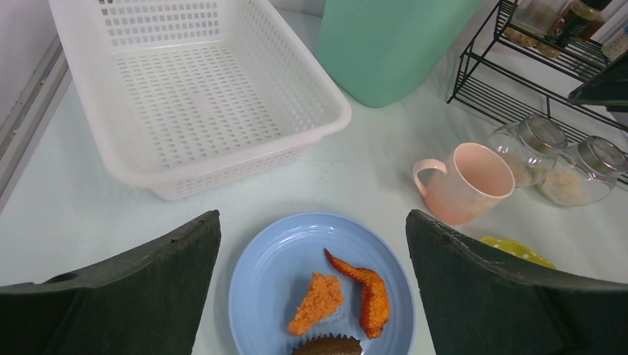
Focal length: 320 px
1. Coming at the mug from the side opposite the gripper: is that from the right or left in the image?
right
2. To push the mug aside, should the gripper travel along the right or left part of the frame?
right
